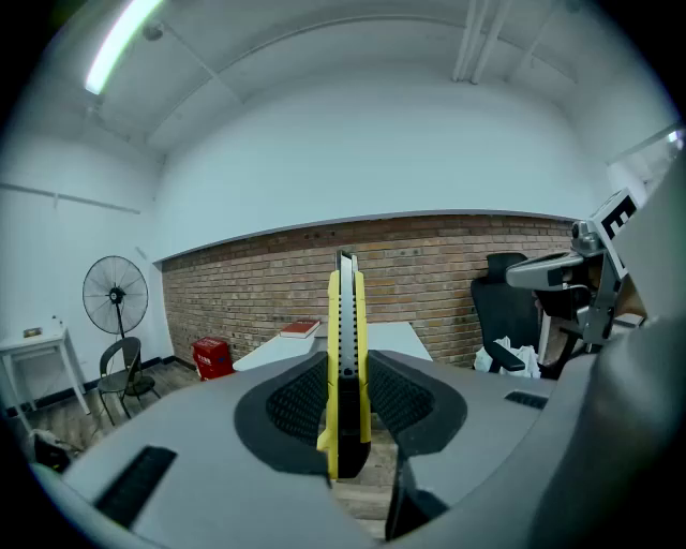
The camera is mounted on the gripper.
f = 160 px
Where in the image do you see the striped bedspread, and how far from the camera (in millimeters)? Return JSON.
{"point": null, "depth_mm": null}
